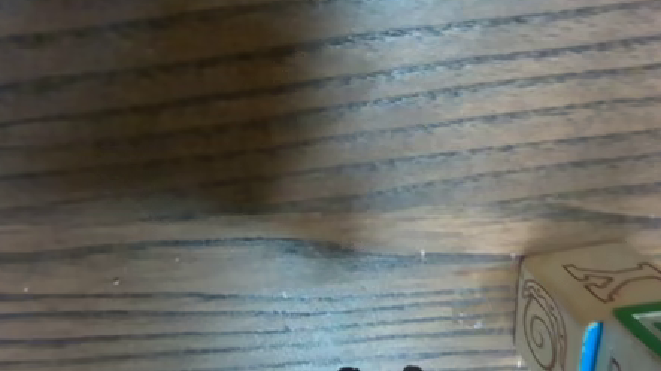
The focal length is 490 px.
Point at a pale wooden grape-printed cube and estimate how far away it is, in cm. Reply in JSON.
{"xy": [587, 280], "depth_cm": 11.0}
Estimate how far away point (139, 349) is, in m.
0.12
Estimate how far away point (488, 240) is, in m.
0.12
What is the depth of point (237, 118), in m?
0.10
